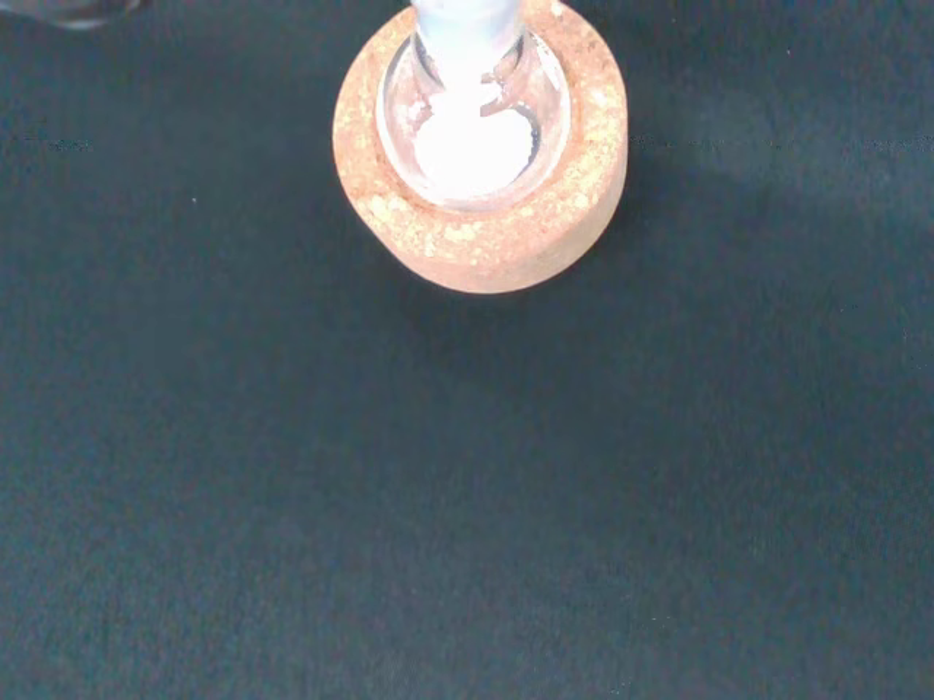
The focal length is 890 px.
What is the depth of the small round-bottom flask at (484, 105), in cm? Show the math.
Physical span ~ 5.0 cm
Edge pixels: (375, 105), (569, 105)
Apparent span = 569 - 375 = 194 px
Distance from the camera = focal length * physical span / apparent span = 890 * 5.0 / 194 = 22.9 cm
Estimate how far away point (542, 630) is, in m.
0.238
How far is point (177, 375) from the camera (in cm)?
26.8
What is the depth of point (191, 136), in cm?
28.2
